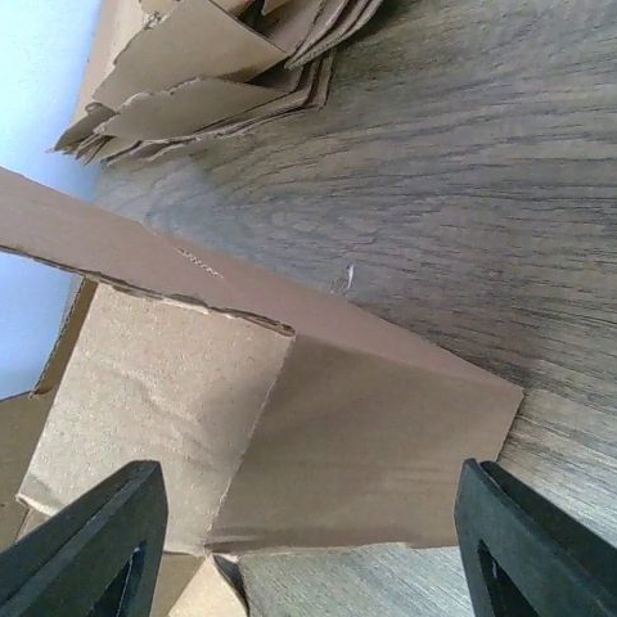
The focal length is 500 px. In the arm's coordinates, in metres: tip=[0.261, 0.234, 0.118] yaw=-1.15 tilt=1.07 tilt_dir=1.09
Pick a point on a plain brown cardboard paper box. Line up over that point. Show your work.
Plain brown cardboard paper box: at (304, 423)
Spot straight below the gripper: (559, 485)
Offset right in the picture ≈ -0.004 m
Offset up in the picture ≈ 0.013 m
Picture right, in the arm's axes = (cos(yaw), sin(yaw)) = (cos(-1.15), sin(-1.15)) = (0.408, -0.913)
Picture up, in the arm's axes = (-sin(yaw), cos(yaw)) = (0.913, 0.408)
Move = offset right * picture right + offset up * picture up = -0.004 * (0.408, -0.913) + 0.013 * (0.913, 0.408) = (0.010, 0.009) m
New position = tip + move = (0.261, 0.234) + (0.010, 0.009) = (0.271, 0.243) m
Distance to move = sqrt(0.010^2 + 0.009^2) = 0.013 m
Lined up to begin with (within 0.02 m)? 0.013 < 0.02, so yes
